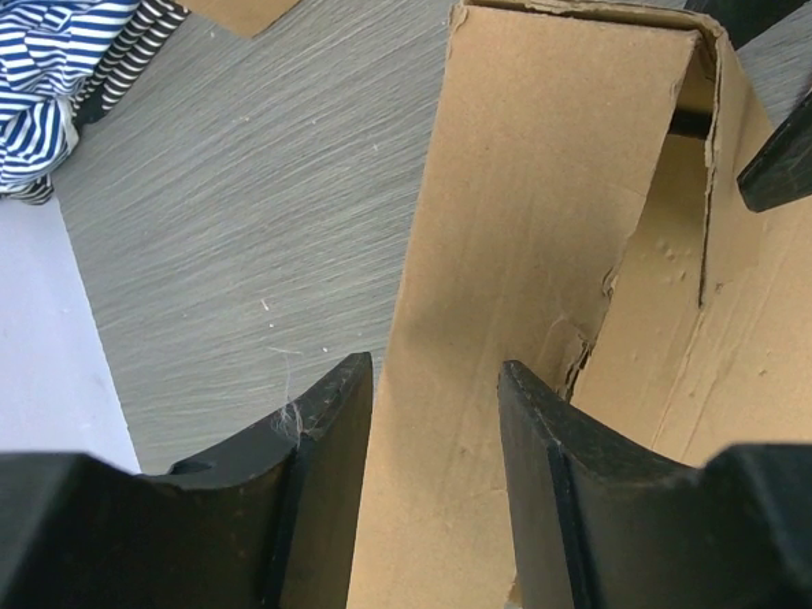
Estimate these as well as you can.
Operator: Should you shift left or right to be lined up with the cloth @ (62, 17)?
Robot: left
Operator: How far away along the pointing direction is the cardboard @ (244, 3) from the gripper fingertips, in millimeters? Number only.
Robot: 299
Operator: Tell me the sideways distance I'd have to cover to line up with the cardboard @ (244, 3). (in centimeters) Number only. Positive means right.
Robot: -13.0
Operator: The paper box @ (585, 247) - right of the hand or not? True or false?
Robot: true
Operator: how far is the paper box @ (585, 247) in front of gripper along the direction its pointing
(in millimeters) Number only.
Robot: 12
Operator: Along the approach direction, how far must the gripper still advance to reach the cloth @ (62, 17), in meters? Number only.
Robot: 0.333
